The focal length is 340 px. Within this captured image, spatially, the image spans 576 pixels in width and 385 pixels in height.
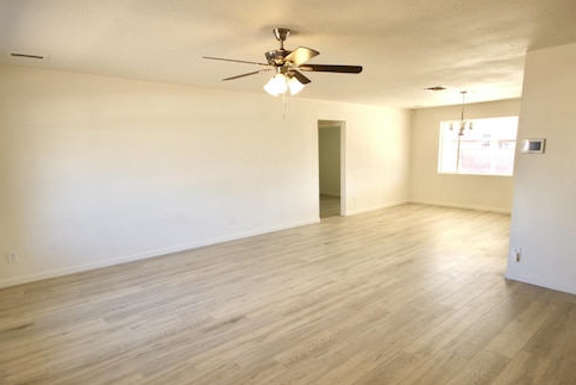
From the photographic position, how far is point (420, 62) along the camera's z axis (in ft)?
11.9

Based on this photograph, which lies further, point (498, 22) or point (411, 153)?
point (411, 153)

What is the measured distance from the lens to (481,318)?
2.72 meters

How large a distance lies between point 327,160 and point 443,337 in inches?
315

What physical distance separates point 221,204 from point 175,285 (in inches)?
73.4

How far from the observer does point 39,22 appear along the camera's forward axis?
262cm

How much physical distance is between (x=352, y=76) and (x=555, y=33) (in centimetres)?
215

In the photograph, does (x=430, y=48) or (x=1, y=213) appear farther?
(x=1, y=213)

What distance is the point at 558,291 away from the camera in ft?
10.4

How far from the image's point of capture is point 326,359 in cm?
232

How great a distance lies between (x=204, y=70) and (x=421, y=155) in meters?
6.01

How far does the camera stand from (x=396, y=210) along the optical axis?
25.1ft

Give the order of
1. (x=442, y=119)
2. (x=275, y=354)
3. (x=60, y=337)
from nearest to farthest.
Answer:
(x=275, y=354) → (x=60, y=337) → (x=442, y=119)

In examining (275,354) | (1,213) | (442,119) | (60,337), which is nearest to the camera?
(275,354)

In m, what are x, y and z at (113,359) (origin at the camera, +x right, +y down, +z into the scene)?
(-1.26, 1.22, 2.52)

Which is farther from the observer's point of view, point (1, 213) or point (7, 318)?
point (1, 213)

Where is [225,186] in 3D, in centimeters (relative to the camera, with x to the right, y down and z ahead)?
(-97, -8, 549)

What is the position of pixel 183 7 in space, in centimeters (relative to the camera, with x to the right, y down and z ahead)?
(-66, -119, 235)

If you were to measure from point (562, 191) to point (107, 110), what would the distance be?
17.0ft

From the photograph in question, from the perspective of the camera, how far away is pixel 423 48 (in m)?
3.12

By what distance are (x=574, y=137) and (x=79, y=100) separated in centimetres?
533

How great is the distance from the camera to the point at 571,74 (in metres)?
2.99

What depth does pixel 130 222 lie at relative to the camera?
4.73 metres
